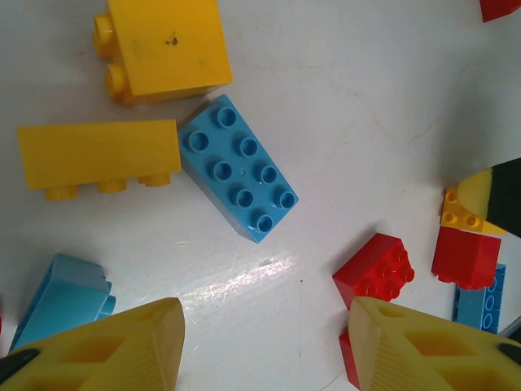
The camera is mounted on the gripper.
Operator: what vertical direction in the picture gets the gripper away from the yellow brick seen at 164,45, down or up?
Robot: down
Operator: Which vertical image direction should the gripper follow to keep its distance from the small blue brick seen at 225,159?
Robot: down
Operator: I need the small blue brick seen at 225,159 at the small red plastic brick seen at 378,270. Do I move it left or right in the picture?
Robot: right
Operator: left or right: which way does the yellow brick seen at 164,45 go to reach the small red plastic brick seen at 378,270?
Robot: right
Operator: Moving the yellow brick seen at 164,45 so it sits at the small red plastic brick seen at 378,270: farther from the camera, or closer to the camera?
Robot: farther
